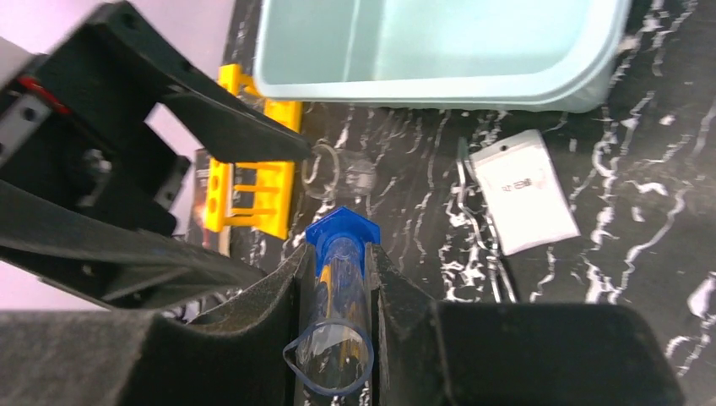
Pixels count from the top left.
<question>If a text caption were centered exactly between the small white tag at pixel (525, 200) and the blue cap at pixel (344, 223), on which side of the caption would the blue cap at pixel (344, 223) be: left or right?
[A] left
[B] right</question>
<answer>A</answer>
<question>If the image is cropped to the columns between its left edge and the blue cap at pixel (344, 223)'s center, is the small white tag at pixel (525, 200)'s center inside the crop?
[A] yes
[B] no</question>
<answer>B</answer>
